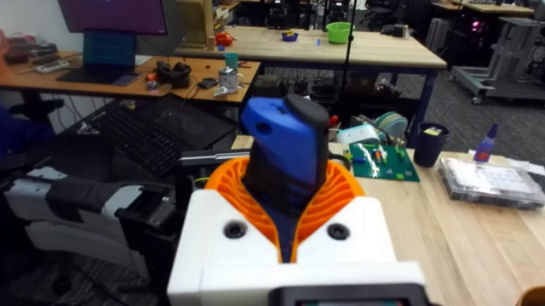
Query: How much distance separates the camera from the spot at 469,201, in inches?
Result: In camera coordinates, the spot at 469,201 has a depth of 28.0 in.
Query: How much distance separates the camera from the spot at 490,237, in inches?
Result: In camera coordinates, the spot at 490,237 has a depth of 24.3 in.
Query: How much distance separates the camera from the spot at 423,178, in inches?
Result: In camera coordinates, the spot at 423,178 has a depth of 31.0 in.
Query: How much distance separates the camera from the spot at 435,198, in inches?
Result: In camera coordinates, the spot at 435,198 has a depth of 28.3 in.
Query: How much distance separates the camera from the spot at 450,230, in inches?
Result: In camera coordinates, the spot at 450,230 has a depth of 24.9 in.
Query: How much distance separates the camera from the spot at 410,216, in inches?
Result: In camera coordinates, the spot at 410,216 has a depth of 26.3 in.
